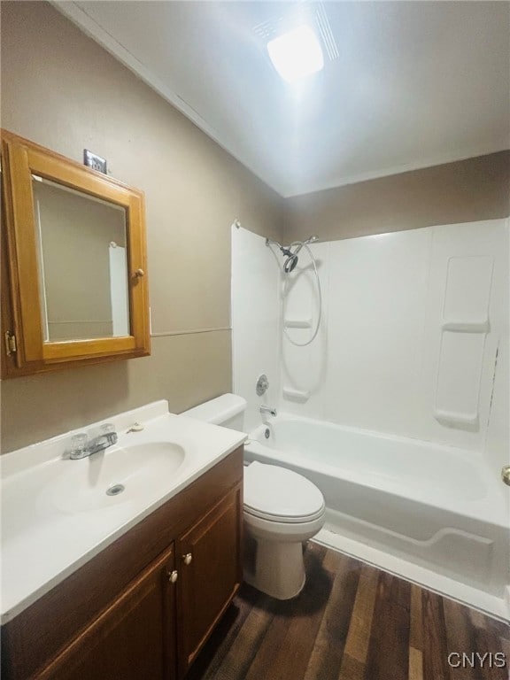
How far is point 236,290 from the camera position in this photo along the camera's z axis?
187 centimetres

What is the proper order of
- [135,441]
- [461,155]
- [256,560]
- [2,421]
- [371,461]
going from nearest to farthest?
1. [2,421]
2. [135,441]
3. [256,560]
4. [461,155]
5. [371,461]

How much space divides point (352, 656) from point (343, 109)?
2.43 metres

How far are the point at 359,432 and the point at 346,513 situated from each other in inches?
28.7

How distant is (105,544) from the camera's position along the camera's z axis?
61 cm

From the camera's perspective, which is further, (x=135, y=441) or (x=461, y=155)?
(x=461, y=155)

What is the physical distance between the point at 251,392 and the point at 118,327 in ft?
4.09

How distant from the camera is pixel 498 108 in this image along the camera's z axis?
1.39 meters

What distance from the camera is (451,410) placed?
190cm

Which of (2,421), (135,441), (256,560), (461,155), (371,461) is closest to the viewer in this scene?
(2,421)

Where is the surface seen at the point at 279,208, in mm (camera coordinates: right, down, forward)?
(209, -1131, 2355)

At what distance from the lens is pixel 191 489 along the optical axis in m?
0.88

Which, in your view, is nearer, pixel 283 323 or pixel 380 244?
pixel 380 244

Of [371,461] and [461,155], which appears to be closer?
[461,155]

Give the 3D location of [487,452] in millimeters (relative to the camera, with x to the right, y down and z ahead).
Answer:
(1494, 726, 1761)

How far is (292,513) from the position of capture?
1193mm

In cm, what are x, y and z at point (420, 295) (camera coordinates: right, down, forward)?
(118, -32, 196)

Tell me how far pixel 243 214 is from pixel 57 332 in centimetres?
143

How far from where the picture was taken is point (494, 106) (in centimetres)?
137

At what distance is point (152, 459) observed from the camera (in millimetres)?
1067

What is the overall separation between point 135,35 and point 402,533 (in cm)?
252

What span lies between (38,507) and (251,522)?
0.84 metres

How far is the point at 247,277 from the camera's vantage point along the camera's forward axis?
199 centimetres
